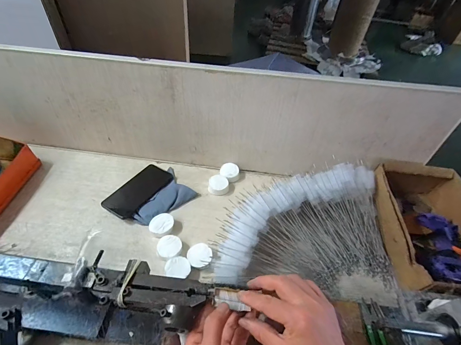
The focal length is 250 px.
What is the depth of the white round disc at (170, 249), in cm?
51.5
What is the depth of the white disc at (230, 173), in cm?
65.2
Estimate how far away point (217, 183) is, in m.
0.615
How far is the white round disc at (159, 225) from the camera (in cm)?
54.4
